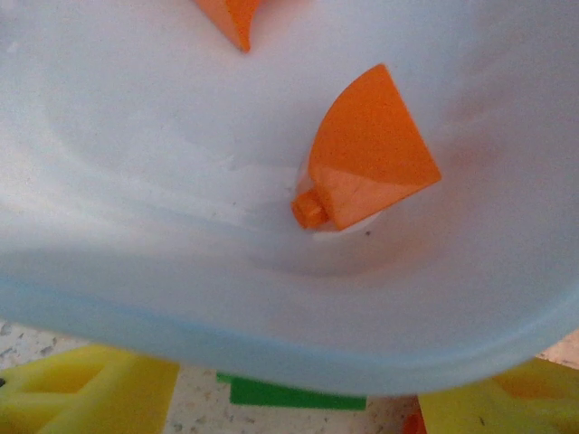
- Can you tell me which is farther away, pixel (278, 40) or pixel (363, 203)?
- Pixel (278, 40) is deeper.
- For pixel (199, 410) and pixel (304, 374), which is farther from the camera?
- Pixel (199, 410) is further.
- In this photo, does pixel (495, 267) lie less than 4 cm from the point the shot was taken from? Answer yes or no.
- no
- For this image, determine the depth of pixel (171, 216). [cm]
- The depth is 11.1 cm.
